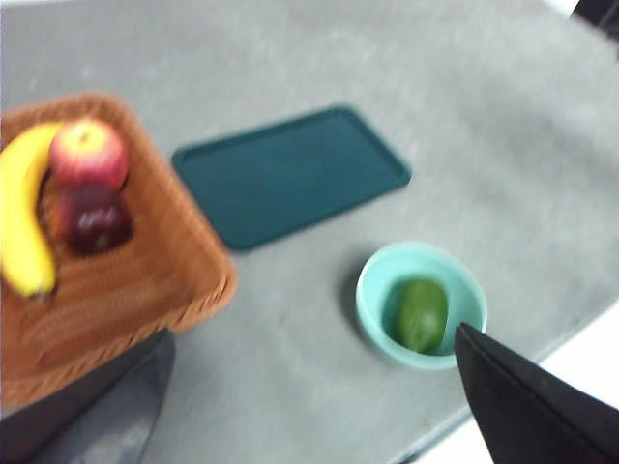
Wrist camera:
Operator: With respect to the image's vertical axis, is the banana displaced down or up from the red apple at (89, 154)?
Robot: down
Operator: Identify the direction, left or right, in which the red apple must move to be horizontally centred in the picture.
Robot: right
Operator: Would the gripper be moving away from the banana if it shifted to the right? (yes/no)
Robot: yes
